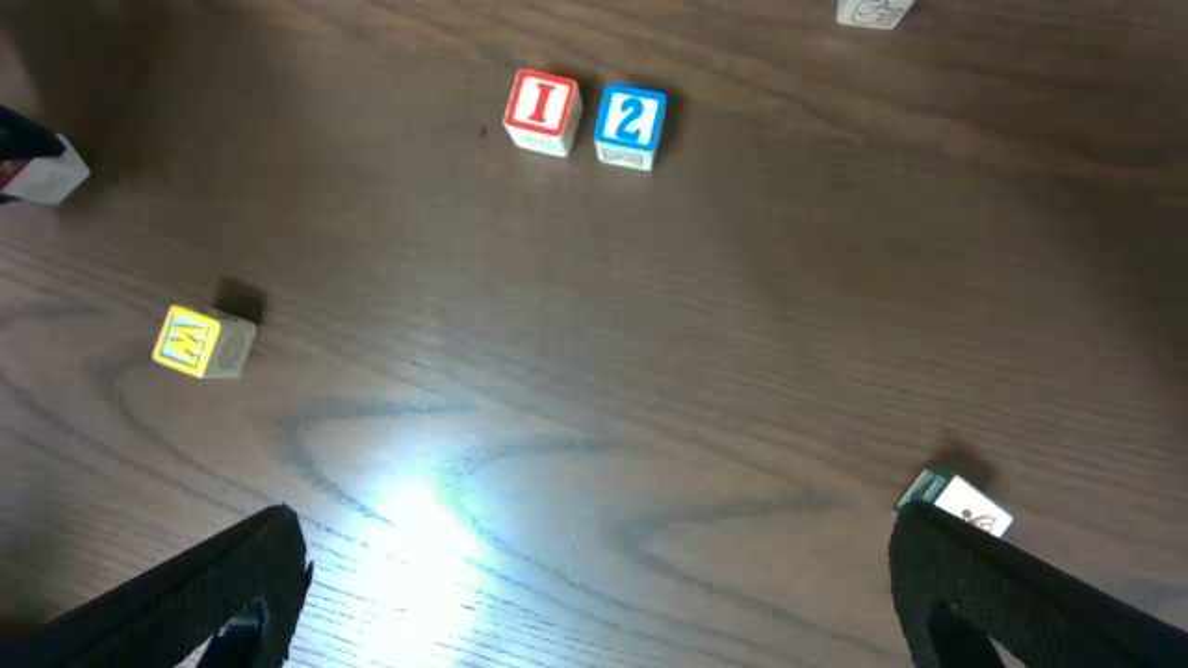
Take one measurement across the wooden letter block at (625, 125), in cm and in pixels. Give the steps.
Real size ≈ 3.0 cm
Opposite edges: (598, 121), (660, 132)
Size in the image = √((660 − 598)² + (132 − 121)²) = 63 px
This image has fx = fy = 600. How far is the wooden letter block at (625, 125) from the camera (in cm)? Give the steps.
Depth = focal length × real size ÷ size in the image = 600 × 3.0 ÷ 63 = 28.6 cm
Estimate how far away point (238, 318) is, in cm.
32.8
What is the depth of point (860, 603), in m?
0.29
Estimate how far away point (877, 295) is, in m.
0.30
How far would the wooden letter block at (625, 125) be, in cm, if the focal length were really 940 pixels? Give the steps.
Depth = focal length × real size ÷ size in the image = 940 × 3.0 ÷ 63 = 44.8 cm
